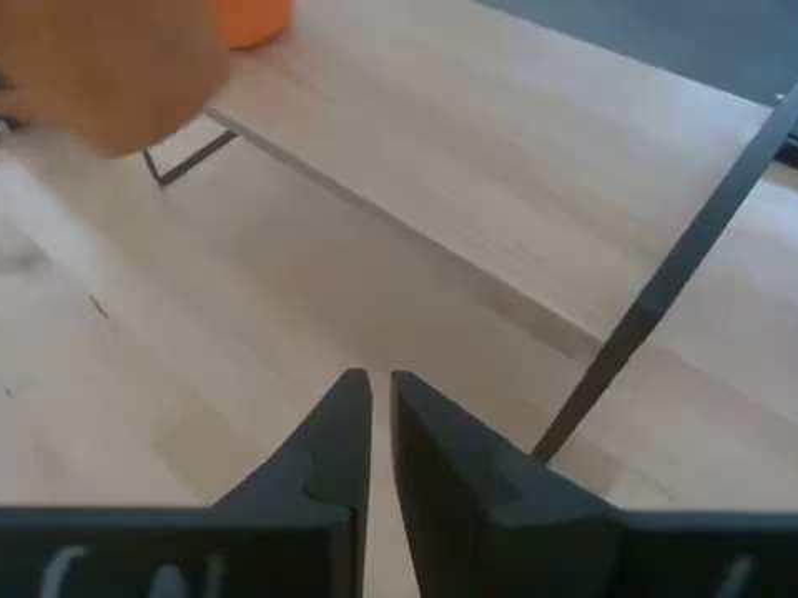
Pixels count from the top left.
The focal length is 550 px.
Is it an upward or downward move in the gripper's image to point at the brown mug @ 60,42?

Going by the hand-eye camera, the hand must shift toward the brown mug @ 60,42 up.

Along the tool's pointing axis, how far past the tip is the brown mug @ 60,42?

Projected onto the approach axis, the distance from the fingertips to the brown mug @ 60,42 comes to 0.095 metres.

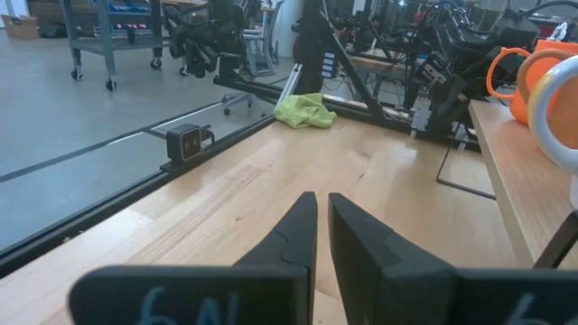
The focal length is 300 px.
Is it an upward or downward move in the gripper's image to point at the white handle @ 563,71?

Going by the hand-eye camera, the hand must shift toward the white handle @ 563,71 up.

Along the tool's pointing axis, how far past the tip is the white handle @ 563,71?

Projected onto the approach axis, the distance from the fingertips to the white handle @ 563,71 comes to 0.068 metres.

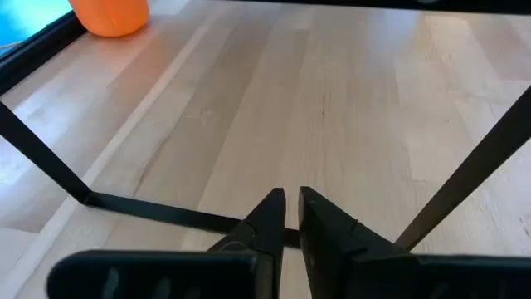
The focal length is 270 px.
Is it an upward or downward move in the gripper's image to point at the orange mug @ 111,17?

Going by the hand-eye camera, the hand must shift toward the orange mug @ 111,17 up.

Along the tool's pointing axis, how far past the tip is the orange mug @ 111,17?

Projected onto the approach axis, the distance from the fingertips to the orange mug @ 111,17 comes to 0.262 metres.

